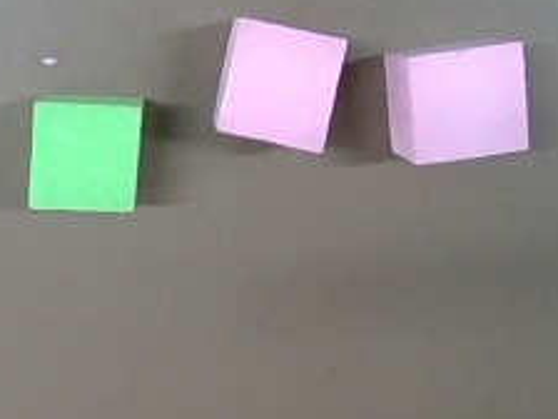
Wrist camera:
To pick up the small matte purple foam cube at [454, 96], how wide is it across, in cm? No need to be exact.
approx. 7 cm

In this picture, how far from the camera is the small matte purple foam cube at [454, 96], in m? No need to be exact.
approx. 0.53 m

